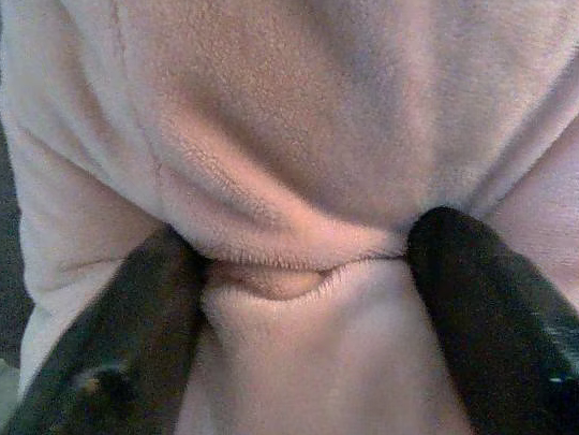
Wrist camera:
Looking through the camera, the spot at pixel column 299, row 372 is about 8.3 cm away.
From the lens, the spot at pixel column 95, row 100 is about 7.3 cm away.
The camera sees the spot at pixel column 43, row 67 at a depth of 7.4 cm.
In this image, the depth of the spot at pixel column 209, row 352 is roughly 8.7 cm.
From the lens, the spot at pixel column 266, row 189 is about 7.6 cm away.
